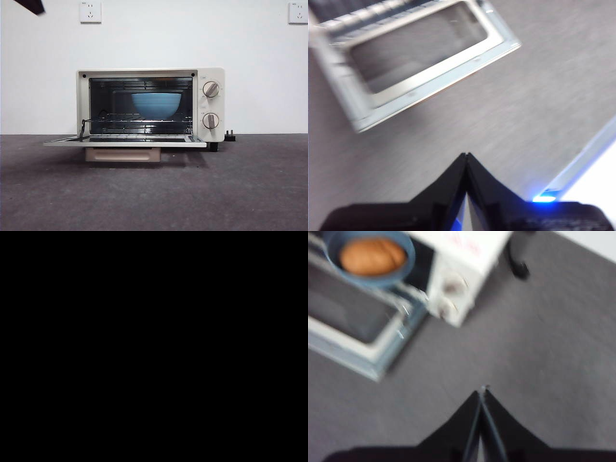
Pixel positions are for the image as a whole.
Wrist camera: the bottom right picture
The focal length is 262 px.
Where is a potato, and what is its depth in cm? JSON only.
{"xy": [372, 256], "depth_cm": 36.8}
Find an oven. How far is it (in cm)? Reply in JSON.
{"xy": [461, 241], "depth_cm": 34.4}
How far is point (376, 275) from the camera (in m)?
0.380
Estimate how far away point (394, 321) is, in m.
0.451
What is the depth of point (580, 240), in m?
0.717
